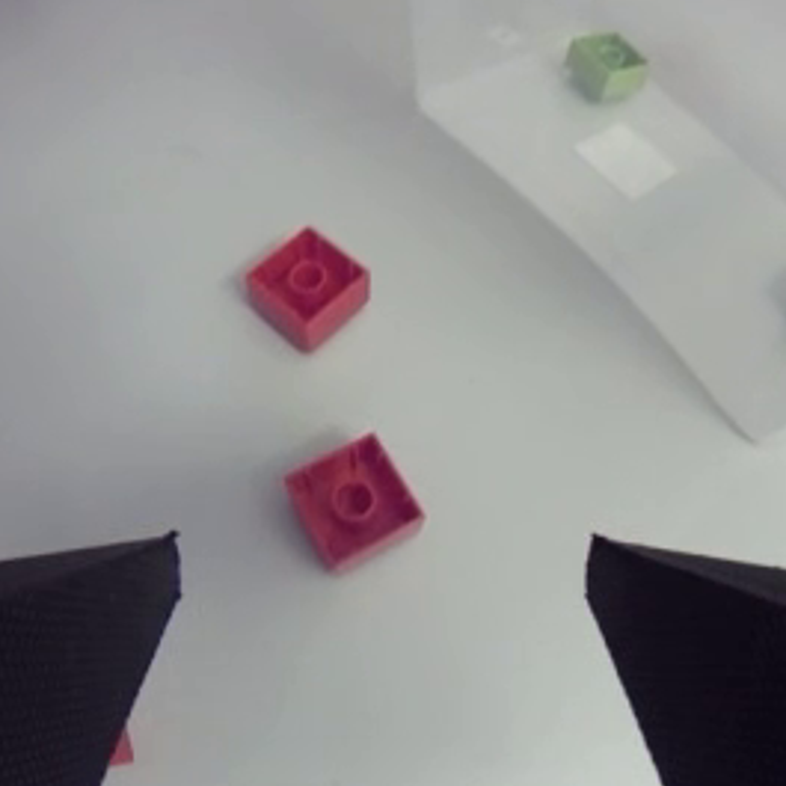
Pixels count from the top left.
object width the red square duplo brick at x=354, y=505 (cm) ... 3
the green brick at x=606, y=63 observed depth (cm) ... 30
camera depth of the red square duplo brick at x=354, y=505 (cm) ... 21
